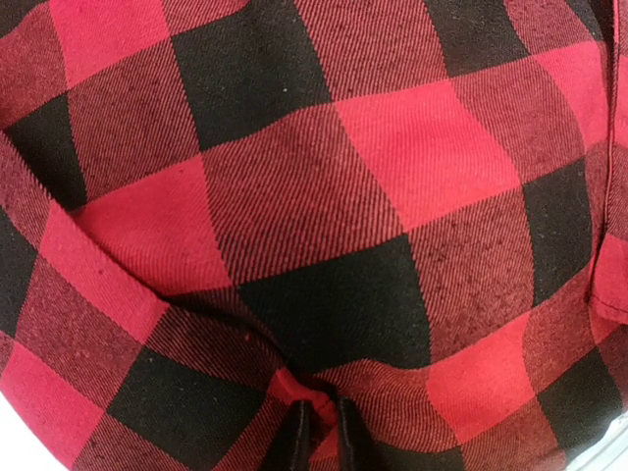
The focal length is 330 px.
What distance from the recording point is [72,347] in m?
0.071

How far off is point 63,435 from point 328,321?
0.096 m

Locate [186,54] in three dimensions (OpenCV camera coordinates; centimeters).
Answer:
(-3.9, -5.5, 8.1)

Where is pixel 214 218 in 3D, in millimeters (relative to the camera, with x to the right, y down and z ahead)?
(-24, -5, 72)

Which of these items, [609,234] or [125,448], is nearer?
[125,448]

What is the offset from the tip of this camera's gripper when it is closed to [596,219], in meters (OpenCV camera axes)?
(0.104, -0.062, 0.002)

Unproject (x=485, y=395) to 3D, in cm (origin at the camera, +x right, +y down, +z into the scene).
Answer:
(5.3, 5.0, 9.0)

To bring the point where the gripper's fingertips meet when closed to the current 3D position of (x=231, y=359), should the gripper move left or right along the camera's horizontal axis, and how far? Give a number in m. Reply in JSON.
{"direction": "left", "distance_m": 0.023}

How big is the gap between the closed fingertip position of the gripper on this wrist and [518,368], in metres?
0.067

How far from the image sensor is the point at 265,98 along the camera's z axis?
0.268 feet

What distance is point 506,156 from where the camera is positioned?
0.263 feet

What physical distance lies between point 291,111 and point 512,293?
81mm

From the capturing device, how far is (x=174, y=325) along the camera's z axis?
0.238 feet

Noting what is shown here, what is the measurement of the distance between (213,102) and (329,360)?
0.076m

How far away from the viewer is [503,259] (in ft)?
0.272

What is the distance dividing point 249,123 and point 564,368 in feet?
0.454

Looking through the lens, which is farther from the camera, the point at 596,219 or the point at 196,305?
the point at 596,219

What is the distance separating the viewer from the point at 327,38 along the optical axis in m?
0.080

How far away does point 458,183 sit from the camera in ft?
0.256

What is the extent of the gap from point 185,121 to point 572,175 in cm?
12.1

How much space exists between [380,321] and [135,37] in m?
0.109

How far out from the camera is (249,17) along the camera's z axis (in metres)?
0.080

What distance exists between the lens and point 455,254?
79 millimetres

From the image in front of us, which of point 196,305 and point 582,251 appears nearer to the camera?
point 196,305
